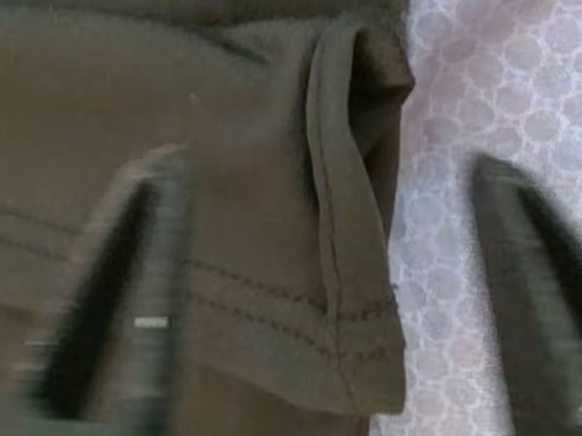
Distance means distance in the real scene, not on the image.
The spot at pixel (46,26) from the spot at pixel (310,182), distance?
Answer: 63 millimetres
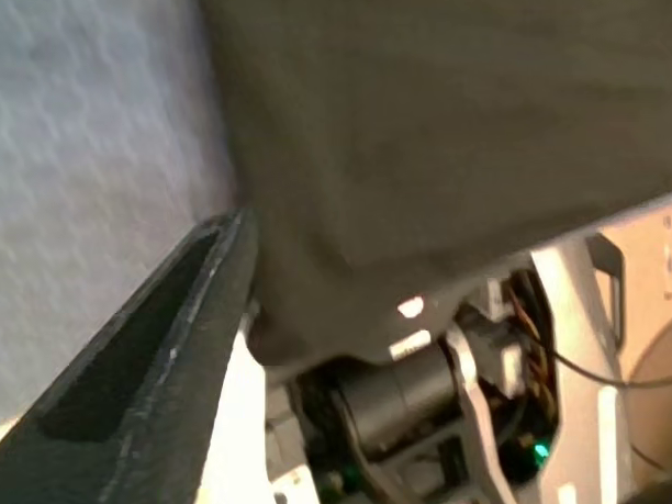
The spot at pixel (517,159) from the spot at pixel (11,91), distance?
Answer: 121 millimetres
